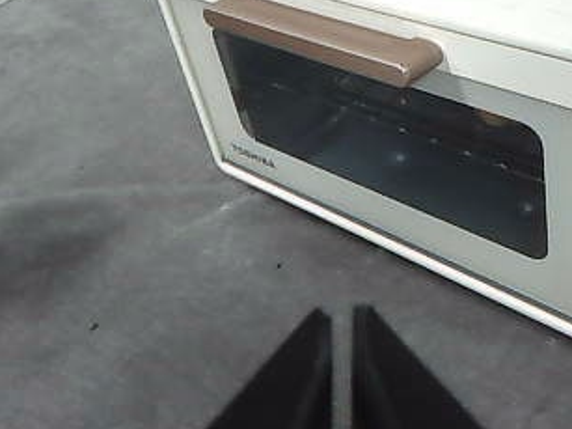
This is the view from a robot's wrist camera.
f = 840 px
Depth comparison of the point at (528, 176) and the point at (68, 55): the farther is the point at (68, 55).
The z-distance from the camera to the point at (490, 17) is thirty-five centimetres.
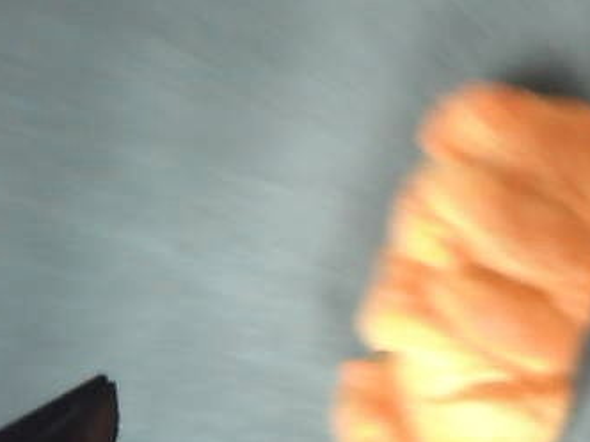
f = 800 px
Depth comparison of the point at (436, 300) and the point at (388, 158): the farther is the point at (388, 158).
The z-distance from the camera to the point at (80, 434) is eleven centimetres.
